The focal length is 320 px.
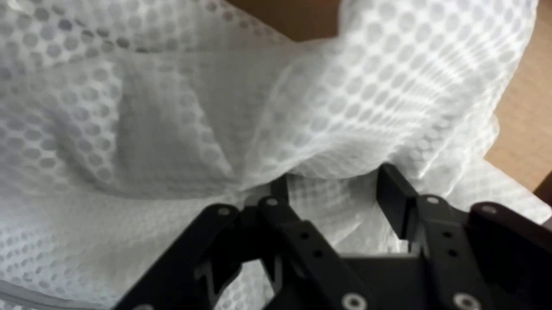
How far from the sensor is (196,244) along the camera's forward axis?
100mm

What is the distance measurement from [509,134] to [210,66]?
0.585ft

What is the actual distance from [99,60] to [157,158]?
0.151 feet

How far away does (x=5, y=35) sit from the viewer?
120 millimetres

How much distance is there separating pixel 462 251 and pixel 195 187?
103 mm

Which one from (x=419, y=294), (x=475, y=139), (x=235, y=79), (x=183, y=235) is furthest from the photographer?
(x=475, y=139)

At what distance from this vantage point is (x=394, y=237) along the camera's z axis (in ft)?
0.537

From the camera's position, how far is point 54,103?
12.6 centimetres

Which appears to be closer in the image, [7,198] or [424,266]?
[424,266]

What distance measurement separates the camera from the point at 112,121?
0.441ft

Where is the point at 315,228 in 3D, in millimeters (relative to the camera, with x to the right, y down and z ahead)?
(12, 23, 101)

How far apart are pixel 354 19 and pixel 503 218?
0.286 ft

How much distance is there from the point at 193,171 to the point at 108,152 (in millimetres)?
39

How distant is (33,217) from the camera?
0.151 m

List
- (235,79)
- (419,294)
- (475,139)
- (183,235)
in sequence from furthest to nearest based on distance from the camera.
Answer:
(475,139), (235,79), (183,235), (419,294)

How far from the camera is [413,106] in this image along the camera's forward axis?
0.129 meters

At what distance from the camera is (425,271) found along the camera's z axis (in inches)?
3.58

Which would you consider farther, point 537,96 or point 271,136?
point 537,96

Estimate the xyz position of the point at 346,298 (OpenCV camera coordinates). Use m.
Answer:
(0.015, 0.032, 0.071)

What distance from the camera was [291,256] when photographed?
0.294 feet

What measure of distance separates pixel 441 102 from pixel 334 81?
0.196 feet

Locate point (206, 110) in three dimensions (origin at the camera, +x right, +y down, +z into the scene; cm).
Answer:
(-3.0, -1.9, 13.1)

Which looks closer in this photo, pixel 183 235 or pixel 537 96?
pixel 183 235
